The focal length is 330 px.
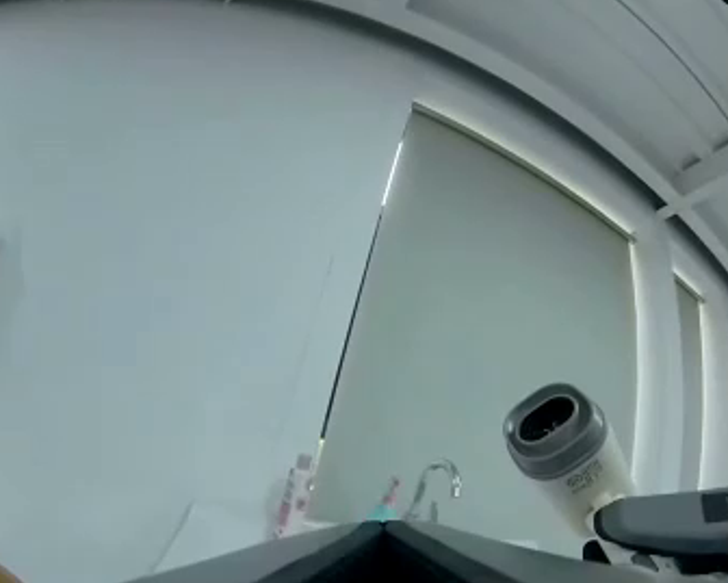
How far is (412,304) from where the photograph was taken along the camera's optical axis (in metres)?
1.098

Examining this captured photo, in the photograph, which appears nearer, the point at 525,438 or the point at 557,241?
the point at 525,438

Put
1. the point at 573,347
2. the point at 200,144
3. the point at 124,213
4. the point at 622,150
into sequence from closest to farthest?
the point at 124,213
the point at 200,144
the point at 573,347
the point at 622,150

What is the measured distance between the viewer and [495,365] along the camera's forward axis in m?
1.100

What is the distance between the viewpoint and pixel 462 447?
0.954m

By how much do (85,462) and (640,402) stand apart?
217.8 centimetres

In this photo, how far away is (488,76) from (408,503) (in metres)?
1.919

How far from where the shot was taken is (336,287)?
2.921 ft

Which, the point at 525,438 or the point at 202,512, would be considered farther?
the point at 202,512

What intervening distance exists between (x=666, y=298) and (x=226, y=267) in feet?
6.828

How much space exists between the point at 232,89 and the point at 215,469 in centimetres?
120.2

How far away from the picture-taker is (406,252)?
1170 mm

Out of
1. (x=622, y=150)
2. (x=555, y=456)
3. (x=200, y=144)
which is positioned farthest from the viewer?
(x=622, y=150)

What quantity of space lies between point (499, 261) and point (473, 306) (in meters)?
0.261

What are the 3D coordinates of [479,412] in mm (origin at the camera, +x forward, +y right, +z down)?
(1017, 398, 404)

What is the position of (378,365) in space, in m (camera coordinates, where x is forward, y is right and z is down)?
(0.989, 0.043, 0.226)

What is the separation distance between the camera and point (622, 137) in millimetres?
1406

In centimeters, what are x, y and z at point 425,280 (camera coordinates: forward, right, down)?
(114.8, 21.5, -4.1)

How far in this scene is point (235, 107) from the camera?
1048 mm

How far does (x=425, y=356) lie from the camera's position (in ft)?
3.412

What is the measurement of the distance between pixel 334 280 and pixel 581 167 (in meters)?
1.478

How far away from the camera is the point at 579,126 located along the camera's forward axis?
141.1 centimetres

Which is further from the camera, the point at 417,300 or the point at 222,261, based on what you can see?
the point at 417,300
